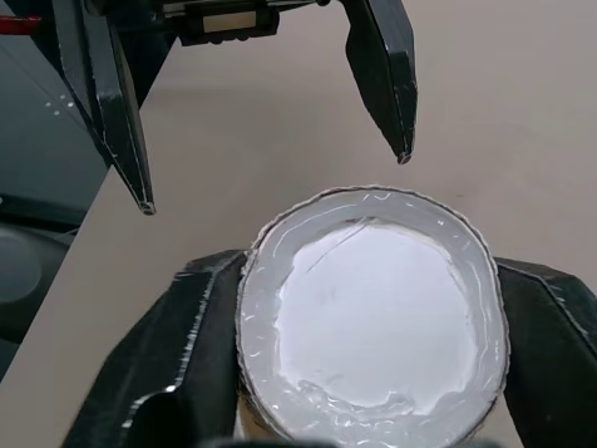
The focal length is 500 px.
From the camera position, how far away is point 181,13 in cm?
16.7

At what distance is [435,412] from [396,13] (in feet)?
0.408

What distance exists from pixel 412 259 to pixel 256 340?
0.033 metres

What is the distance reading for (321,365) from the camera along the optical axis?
0.083m

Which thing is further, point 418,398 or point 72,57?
point 72,57

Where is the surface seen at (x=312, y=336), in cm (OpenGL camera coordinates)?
(0.3, -2.0, -8.6)

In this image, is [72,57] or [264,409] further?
[72,57]

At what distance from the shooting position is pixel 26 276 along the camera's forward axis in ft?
1.365

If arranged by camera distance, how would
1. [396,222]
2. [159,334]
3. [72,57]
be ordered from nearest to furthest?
[159,334] → [396,222] → [72,57]

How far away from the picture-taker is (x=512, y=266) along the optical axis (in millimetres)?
90

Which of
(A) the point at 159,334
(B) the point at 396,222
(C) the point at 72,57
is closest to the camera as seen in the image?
(A) the point at 159,334

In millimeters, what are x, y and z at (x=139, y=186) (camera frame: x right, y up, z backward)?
(-40, 9, -127)

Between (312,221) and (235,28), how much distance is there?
0.357ft

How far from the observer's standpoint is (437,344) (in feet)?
0.274

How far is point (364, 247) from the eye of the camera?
0.095 meters

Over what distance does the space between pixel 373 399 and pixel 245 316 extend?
26 mm

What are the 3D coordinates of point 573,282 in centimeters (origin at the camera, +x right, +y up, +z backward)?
(4.5, -1.0, -7.8)

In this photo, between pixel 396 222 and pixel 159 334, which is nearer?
pixel 159 334

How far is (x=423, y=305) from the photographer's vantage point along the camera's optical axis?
8.8 centimetres

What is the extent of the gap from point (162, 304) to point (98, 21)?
0.096 m

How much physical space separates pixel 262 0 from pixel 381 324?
0.425 ft

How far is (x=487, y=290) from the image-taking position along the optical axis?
8.7 centimetres

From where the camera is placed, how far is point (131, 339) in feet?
0.228
